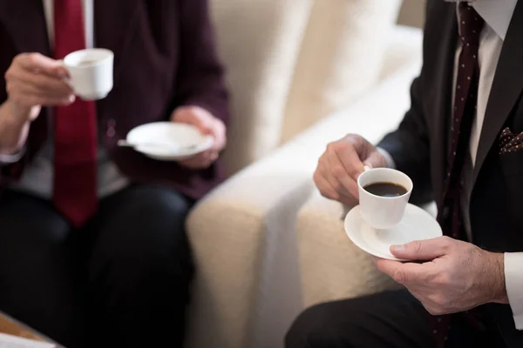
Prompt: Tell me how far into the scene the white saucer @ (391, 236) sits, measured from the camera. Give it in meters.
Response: It's about 1.388 m away.

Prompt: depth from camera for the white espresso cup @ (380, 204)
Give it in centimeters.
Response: Maybe 132.8 cm.

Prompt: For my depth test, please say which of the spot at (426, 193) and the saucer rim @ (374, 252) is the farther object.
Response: That would be the spot at (426, 193).

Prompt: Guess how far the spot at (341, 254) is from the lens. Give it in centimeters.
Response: Roughly 160.4 cm from the viewpoint.

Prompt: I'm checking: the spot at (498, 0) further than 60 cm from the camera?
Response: Yes

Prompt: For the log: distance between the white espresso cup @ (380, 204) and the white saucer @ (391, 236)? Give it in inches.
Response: Roughly 3.1 in.

